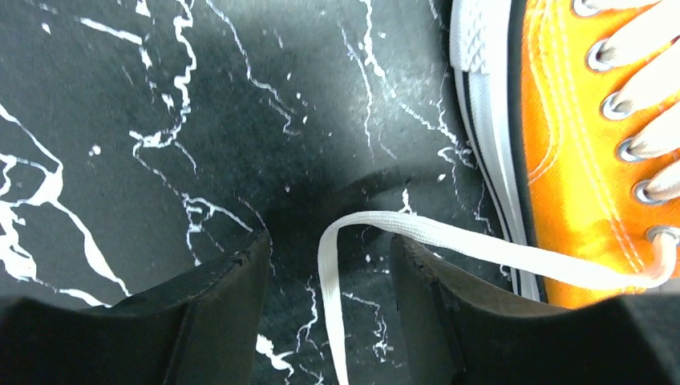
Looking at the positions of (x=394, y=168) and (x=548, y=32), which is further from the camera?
(x=394, y=168)

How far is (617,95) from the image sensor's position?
10.4 centimetres

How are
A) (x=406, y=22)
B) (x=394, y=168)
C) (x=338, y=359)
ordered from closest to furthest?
(x=406, y=22) < (x=394, y=168) < (x=338, y=359)

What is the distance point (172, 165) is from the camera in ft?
0.428

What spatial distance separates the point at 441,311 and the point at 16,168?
0.148m

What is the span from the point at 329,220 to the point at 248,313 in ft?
0.182

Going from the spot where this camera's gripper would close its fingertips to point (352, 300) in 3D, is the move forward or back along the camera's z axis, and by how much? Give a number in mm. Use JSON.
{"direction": "forward", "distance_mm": 25}

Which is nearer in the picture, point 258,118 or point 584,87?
point 584,87

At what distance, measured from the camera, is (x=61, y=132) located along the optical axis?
119 millimetres

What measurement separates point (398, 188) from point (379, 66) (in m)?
0.052

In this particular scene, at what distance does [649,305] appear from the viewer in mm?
33

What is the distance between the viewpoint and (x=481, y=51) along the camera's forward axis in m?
0.113

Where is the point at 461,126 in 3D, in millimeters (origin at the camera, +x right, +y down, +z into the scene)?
(54, -29, 146)

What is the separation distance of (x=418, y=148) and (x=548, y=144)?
0.155 ft

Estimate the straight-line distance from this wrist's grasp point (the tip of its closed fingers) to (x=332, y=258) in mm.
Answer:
17

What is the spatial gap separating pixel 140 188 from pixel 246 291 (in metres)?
0.061

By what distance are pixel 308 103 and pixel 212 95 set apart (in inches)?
1.36

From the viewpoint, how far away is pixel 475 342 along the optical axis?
0.198ft

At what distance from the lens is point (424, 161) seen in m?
0.149

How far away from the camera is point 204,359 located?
0.075 meters

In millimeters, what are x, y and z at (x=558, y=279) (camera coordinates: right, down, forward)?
(85, 32, 130)

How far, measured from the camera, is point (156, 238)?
0.465ft

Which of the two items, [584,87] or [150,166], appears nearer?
[584,87]

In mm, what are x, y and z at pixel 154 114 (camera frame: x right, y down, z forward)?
(-64, -29, 122)

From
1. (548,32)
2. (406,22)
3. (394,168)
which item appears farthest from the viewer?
(394,168)

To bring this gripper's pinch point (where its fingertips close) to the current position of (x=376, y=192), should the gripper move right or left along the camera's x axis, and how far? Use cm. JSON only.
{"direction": "right", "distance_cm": 2.1}

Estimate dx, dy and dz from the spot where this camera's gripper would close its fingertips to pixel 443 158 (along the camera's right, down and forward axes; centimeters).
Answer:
(5.0, -3.4, 0.1)
